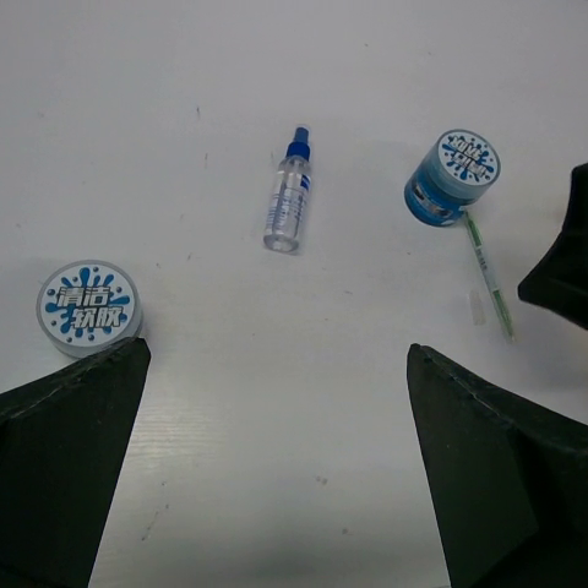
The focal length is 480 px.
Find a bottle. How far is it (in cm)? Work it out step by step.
Position in the image: (292, 180)
Edge pixels: (274, 186), (309, 192)
Apparent span = sqrt((309 - 274)^2 + (192 - 186)^2) = 36 px
Physical span ≈ 3.2 cm
Distance = focal length * physical span / apparent span = 480 * 3.2 / 36 = 42.7 cm
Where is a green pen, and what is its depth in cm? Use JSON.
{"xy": [488, 275], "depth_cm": 46.8}
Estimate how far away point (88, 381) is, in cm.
11.1
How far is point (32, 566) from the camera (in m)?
0.09
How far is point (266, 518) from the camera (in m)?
0.35
